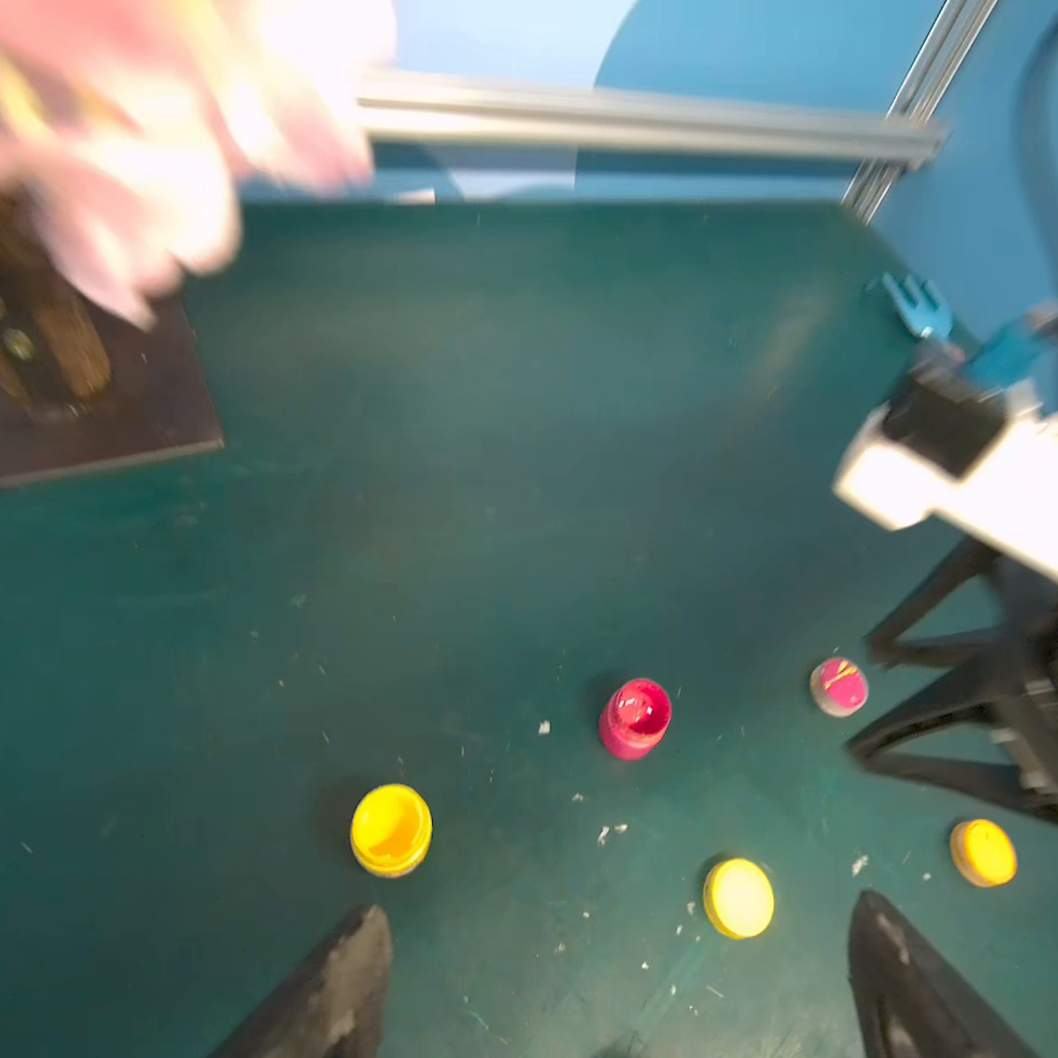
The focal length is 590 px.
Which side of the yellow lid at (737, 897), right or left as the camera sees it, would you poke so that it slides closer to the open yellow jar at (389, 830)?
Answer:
Right.
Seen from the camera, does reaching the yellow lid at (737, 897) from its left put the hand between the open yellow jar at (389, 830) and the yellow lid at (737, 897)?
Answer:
Yes.
